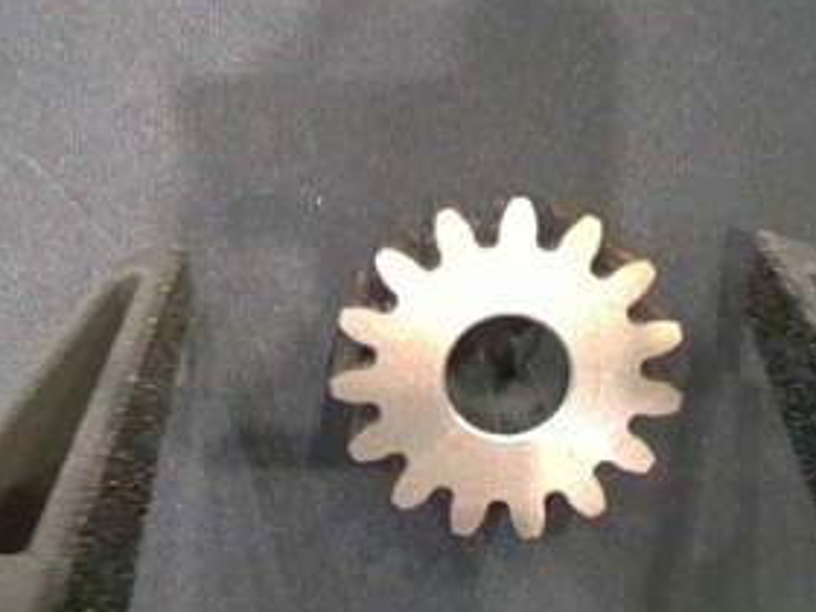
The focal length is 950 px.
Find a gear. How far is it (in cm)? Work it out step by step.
Location: (505, 383)
Edge pixels: (505, 208), (505, 505)
Apparent span = 505 - 208 = 297 px
Physical span: about 3.6 cm
Distance = focal length * physical span / apparent span = 950 * 3.6 / 297 = 11.5 cm
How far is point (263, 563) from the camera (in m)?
0.15
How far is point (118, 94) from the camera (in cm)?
13.2
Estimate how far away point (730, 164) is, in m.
0.13
